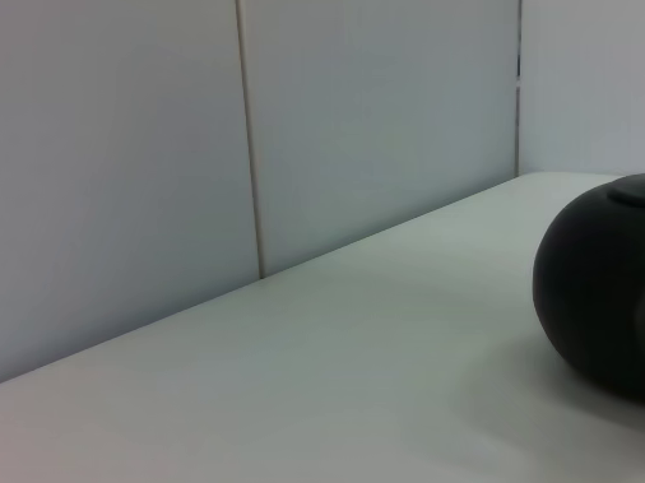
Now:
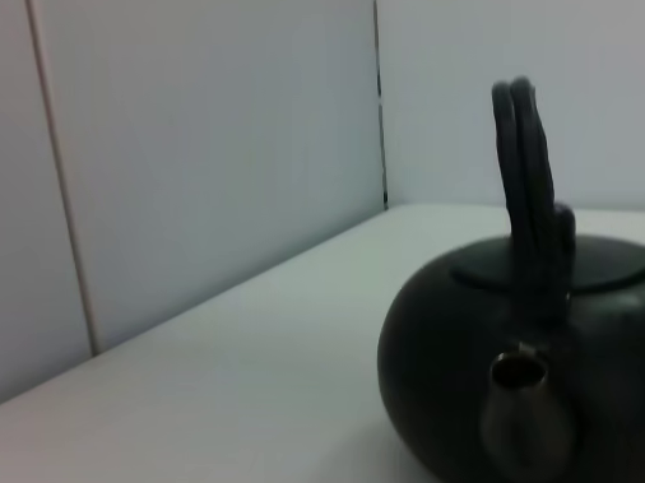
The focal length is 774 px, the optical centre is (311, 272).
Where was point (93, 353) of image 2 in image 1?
[261, 276]
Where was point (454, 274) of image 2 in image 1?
[612, 196]
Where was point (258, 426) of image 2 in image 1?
[415, 335]
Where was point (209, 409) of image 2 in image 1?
[370, 321]
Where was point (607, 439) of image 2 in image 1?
out of view
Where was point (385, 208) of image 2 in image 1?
[516, 175]
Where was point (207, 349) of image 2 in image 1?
[360, 279]
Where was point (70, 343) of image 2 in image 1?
[243, 265]
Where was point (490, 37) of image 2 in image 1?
[633, 12]
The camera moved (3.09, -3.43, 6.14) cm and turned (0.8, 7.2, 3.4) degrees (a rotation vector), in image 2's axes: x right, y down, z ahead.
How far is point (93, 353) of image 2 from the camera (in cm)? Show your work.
In image 1: (261, 276)
Lens distortion: small
With the camera's turn undone = (261, 276) rotated by (-0.8, -7.2, -3.4) degrees = (163, 293)
Parallax in x = 163 − 93 = 70 px
Pixels from centre = 163 − 311 = -148 px
Depth = (focal length × move right − pixels from centre × move ahead) ÷ parallax = (774 × 3.09 − (-148) × 6.14) ÷ 70 = (2391.66 − (-908.72)) ÷ 70 = 3300.38 ÷ 70 = 47.1 cm
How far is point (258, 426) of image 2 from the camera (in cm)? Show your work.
In image 1: (415, 335)
Lens distortion: small
With the camera's turn undone = (415, 335) rotated by (-0.8, -7.2, -3.4) degrees = (321, 342)
Parallax in y = 342 − 426 = -84 px
Pixels from centre = 342 − 272 = 70 px
Depth = (focal length × move down − pixels from centre × move ahead) ÷ parallax = (774 × (-3.43) − 70 × 6.14) ÷ (-84) = (-2654.82 − 429.8) ÷ (-84) = -3084.62 ÷ (-84) = 36.7 cm
